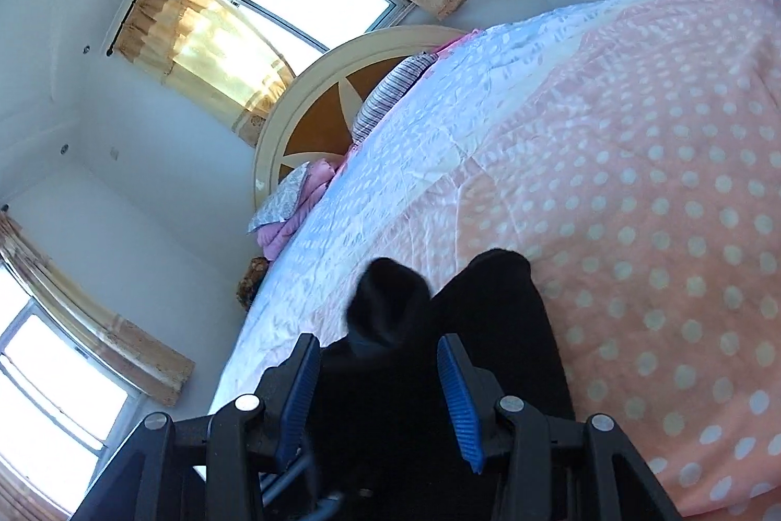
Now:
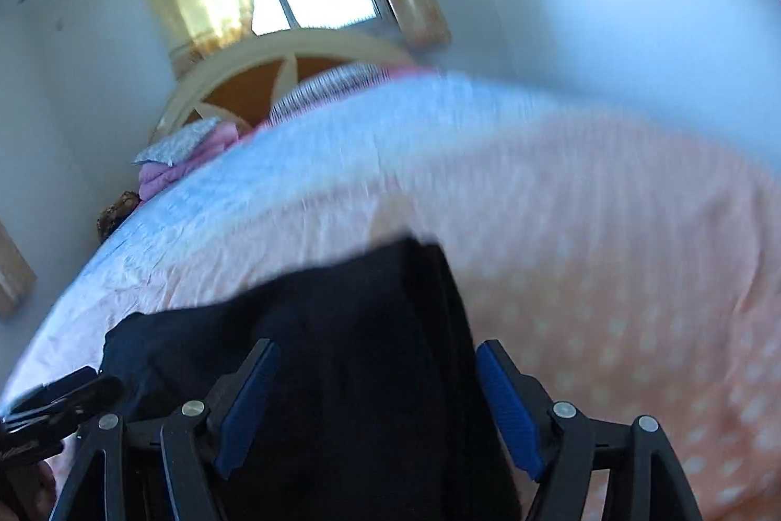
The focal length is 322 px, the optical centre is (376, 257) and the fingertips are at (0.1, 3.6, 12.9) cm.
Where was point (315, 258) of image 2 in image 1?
[425, 266]
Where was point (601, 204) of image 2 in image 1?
[652, 107]
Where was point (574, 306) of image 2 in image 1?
[651, 236]
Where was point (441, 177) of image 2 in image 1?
[509, 140]
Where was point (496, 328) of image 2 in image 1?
[579, 289]
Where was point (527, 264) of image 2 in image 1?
[599, 207]
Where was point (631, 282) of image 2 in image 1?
[702, 188]
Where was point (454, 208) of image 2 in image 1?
[526, 170]
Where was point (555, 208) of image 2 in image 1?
[611, 131]
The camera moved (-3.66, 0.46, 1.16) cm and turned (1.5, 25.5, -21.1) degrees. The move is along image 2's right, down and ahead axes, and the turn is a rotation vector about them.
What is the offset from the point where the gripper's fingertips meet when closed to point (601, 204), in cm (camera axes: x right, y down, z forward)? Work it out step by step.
In image 1: (652, 107)
Lens distortion: too large to triangulate
Depth ≈ 19.2 cm
Right of the camera ≈ 16.5 cm
Down from the camera ≈ -3.9 cm
From the fingertips = (right, down, depth) - fingertips = (16.5, -3.9, 19.2) - (0.1, 3.6, 12.9) = (16.4, -7.5, 6.3) cm
If I closed now, would that point be between the fingertips? no
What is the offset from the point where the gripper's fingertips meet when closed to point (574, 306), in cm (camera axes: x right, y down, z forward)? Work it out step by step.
In image 1: (651, 236)
Lens distortion: too large to triangulate
Depth ≈ 13.7 cm
Right of the camera ≈ 9.8 cm
Down from the camera ≈ 2.4 cm
From the fingertips = (right, down, depth) - fingertips = (9.8, 2.4, 13.7) - (0.1, 3.6, 12.9) = (9.7, -1.2, 0.8) cm
If I closed now, would that point be between the fingertips? no
